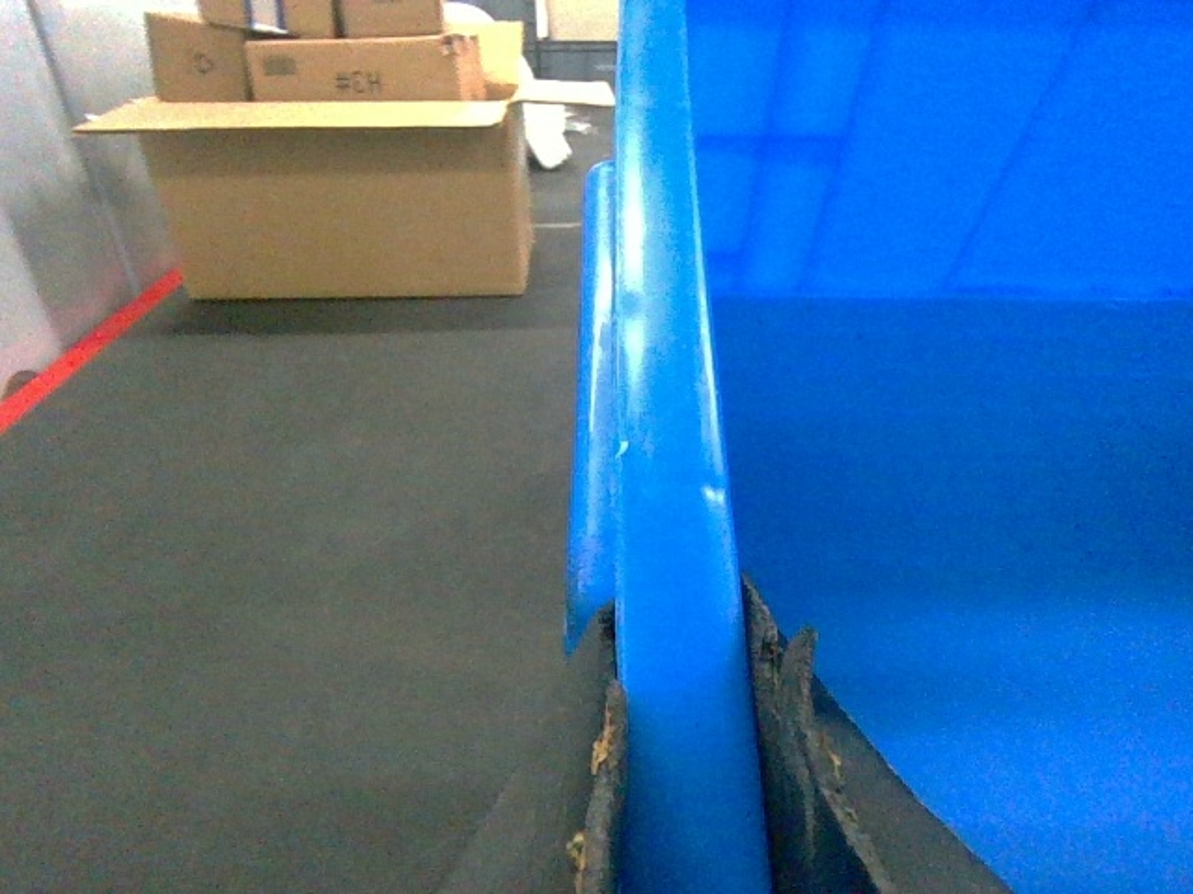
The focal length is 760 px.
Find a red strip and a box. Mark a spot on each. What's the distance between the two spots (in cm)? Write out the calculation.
Red strip: at (118, 325), depth ≈ 97.1 cm
Box: at (375, 66), depth ≈ 90.4 cm
Difference in the image plane ≈ 46.3 cm
Depth difference = 97.1 − 90.4 = 6.7 cm
Total distance = √(difference in the image plane² + depth difference²) = √(46.3² + 6.7²) = 46.8 cm
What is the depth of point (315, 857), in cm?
37.5
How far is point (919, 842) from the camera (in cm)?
6.4
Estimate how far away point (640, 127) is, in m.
0.143
